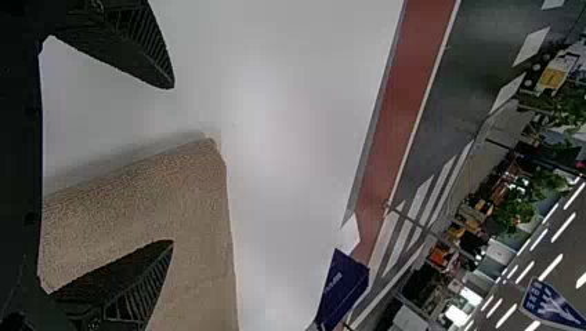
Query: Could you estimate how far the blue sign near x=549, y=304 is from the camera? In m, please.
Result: 2.62
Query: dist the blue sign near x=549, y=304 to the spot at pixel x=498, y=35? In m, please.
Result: 3.14
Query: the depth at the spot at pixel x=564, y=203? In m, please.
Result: 8.91
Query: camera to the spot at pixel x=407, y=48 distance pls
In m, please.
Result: 2.35
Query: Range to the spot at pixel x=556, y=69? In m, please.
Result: 6.41
